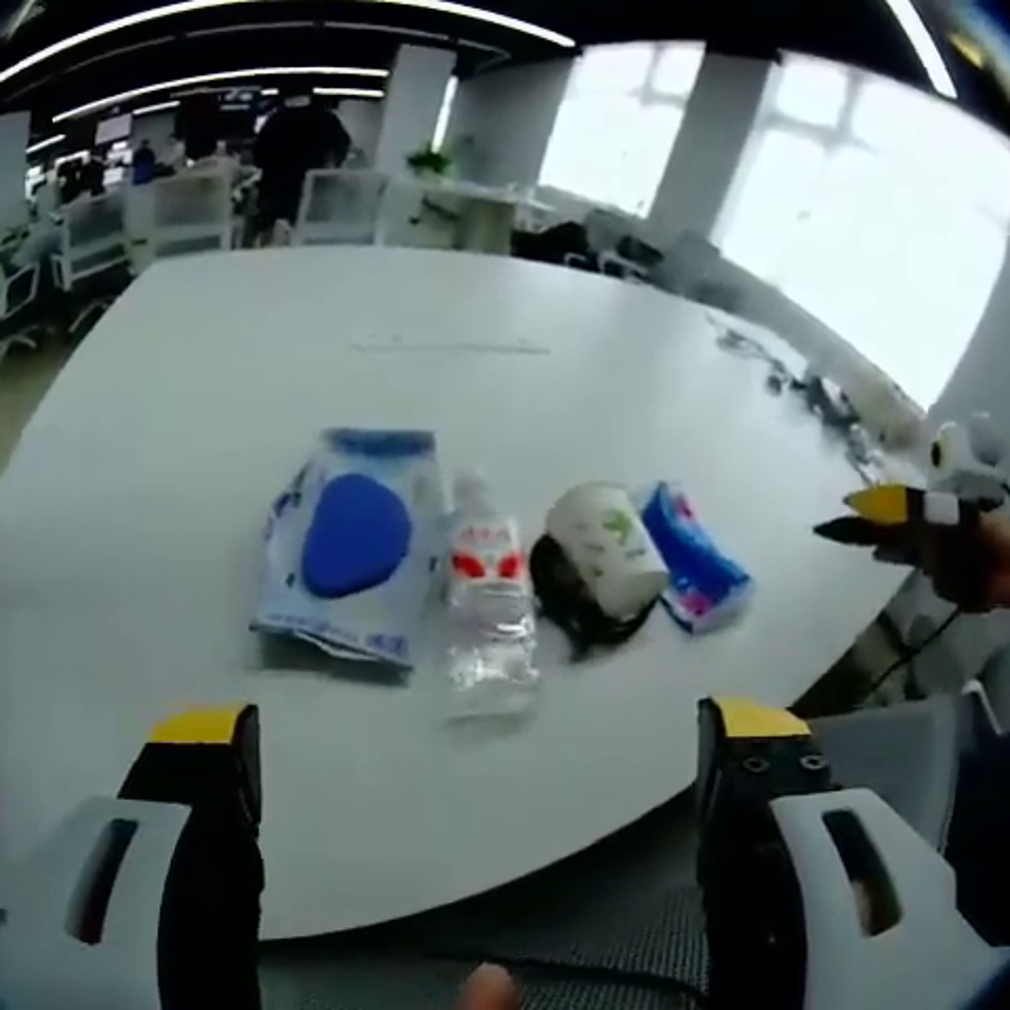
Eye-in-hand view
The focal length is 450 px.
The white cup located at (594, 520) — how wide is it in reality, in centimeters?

5.5 centimeters

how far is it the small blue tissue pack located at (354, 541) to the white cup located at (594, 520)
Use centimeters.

16.9 centimeters

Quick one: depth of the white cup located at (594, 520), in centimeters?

29.7 centimeters

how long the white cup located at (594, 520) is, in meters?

0.097 meters

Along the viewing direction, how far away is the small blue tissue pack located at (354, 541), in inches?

12.3 inches

